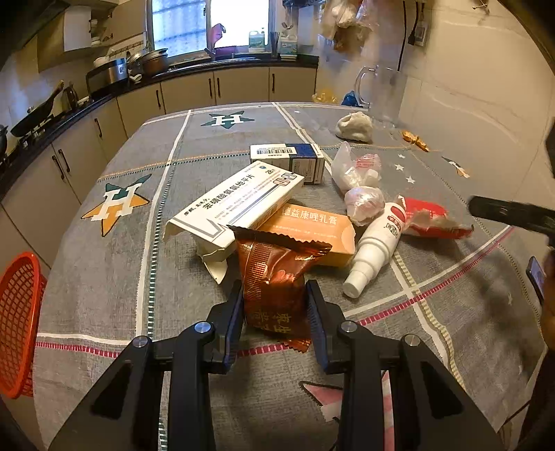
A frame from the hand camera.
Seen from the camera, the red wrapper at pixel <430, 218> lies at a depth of 15.7 cm.
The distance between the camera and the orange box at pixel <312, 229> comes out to 15.4 cm.
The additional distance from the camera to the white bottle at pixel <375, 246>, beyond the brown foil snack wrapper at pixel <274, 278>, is 5.1 cm.
